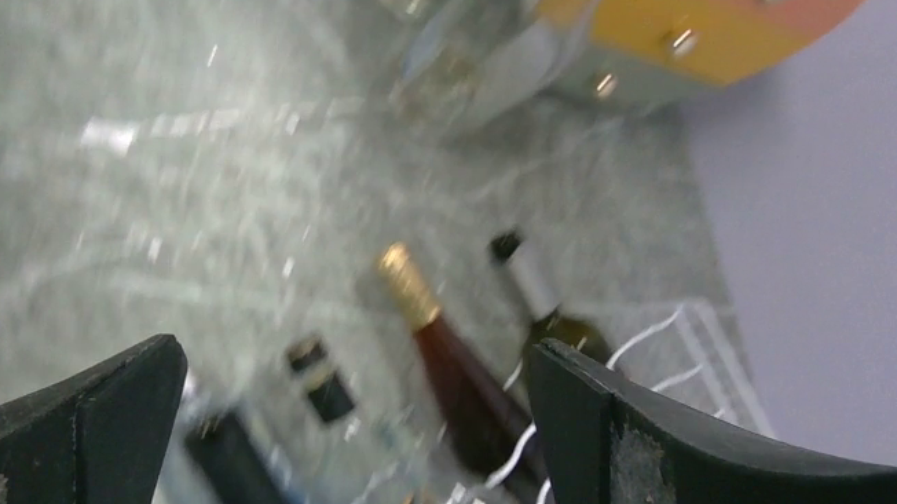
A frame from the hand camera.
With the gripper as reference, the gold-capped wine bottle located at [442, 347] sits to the right.
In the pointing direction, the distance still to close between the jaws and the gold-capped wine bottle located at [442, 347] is 159 millimetres.
